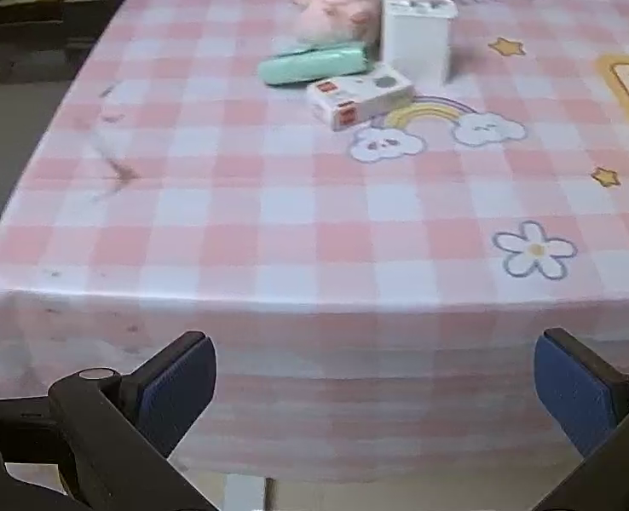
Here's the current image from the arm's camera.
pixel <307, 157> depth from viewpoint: 34.1 cm
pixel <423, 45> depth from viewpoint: 36.6 cm
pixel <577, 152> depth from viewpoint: 34.3 cm
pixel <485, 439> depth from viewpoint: 34.7 cm
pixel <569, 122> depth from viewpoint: 36.4 cm
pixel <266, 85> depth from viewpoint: 38.8 cm
